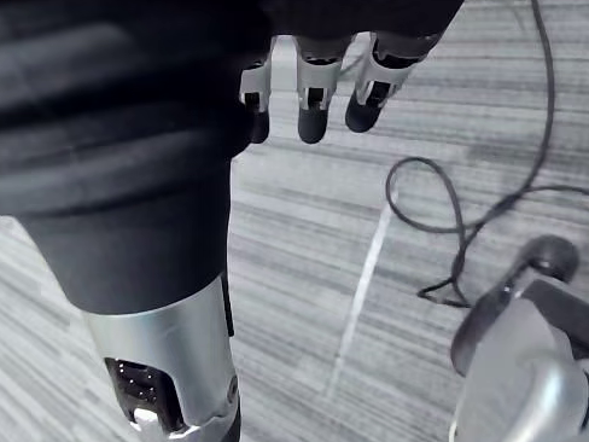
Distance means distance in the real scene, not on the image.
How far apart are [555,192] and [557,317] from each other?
1.215 feet

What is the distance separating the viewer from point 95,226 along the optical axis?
52 mm

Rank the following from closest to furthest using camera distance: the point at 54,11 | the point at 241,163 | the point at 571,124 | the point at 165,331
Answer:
the point at 54,11, the point at 165,331, the point at 571,124, the point at 241,163

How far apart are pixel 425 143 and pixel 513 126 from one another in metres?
0.103

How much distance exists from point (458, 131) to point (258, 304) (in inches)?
15.52

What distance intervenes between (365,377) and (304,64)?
48.5 centimetres

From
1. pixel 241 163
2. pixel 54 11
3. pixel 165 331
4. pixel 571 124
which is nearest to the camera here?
pixel 54 11

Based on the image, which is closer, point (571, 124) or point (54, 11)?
point (54, 11)

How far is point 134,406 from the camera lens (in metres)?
0.072

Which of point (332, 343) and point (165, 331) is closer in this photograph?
point (165, 331)

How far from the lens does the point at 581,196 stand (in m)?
0.466

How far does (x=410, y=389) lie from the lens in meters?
0.510

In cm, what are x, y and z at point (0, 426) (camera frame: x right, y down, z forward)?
(-75.5, 53.2, 86.6)

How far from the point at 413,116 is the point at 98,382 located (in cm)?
80.6

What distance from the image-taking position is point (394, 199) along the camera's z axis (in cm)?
54.9

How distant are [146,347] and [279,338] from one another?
0.553 metres

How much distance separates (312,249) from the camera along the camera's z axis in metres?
0.589

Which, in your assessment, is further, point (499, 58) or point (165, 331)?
point (499, 58)

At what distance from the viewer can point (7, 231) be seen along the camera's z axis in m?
0.960

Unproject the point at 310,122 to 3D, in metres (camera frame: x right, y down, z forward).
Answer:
(0.008, -0.053, 0.199)

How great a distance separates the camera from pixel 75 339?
79.9 cm

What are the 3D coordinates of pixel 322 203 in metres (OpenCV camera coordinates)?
(0.044, -0.028, 0.590)

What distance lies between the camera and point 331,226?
0.580 m
